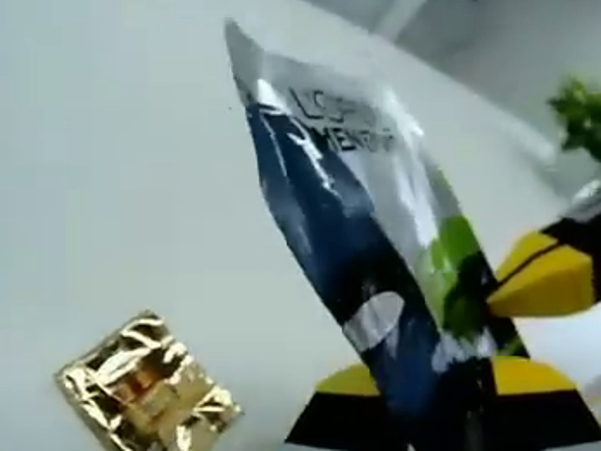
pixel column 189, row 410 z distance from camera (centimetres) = 13.8
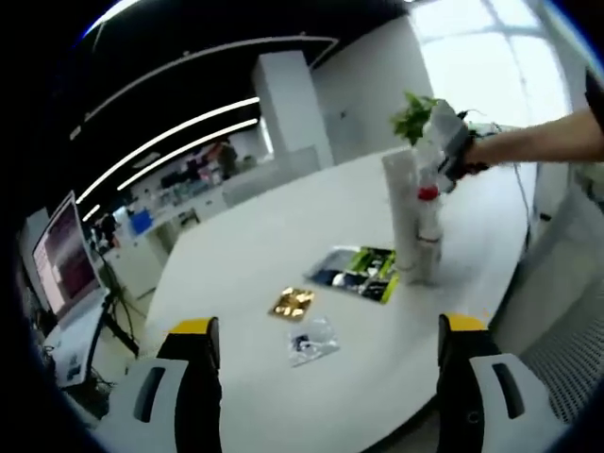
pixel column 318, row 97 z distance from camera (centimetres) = 310.5
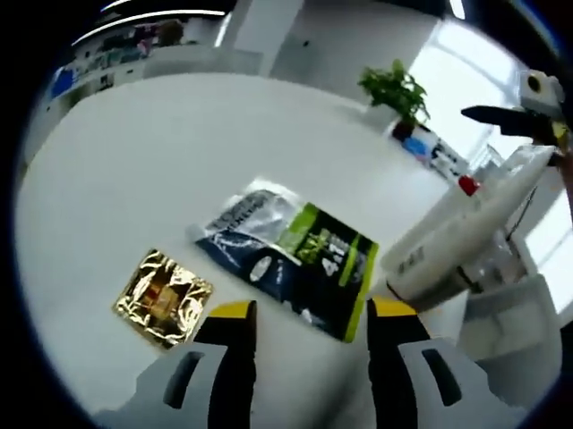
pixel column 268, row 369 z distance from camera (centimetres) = 9.5
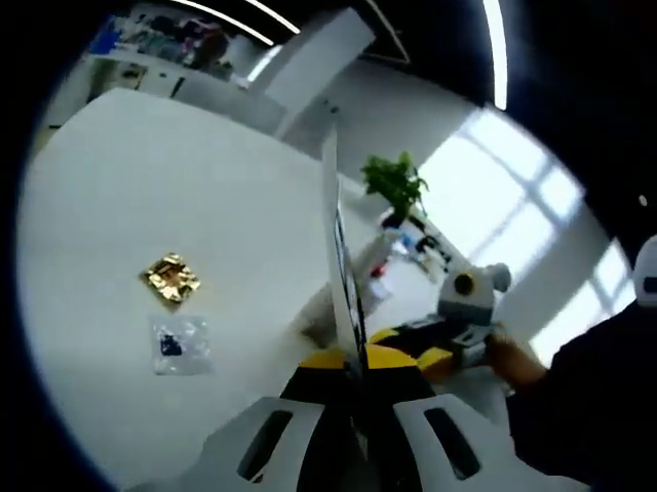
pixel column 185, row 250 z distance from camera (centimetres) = 22.9
